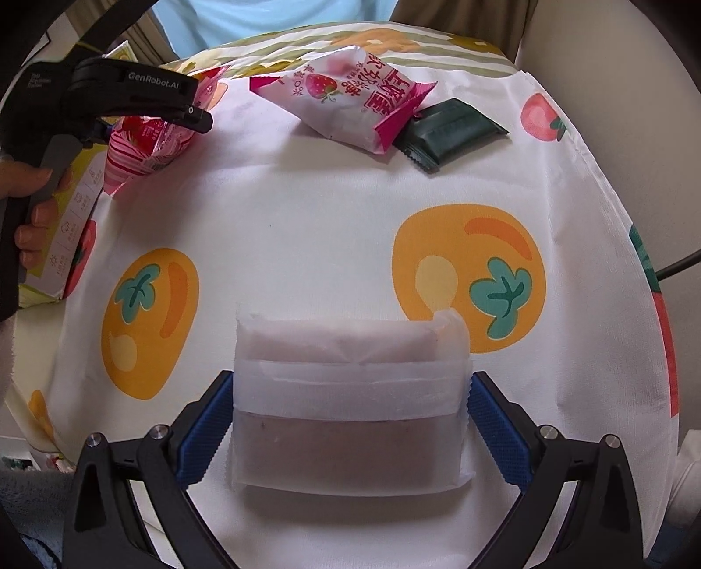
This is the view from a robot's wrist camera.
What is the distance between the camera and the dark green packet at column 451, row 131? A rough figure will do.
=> About 15 cm
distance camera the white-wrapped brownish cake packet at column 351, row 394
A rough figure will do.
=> About 9 cm
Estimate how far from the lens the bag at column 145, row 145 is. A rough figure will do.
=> About 13 cm
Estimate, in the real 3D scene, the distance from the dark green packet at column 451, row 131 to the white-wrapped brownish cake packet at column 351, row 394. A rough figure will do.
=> About 17 cm
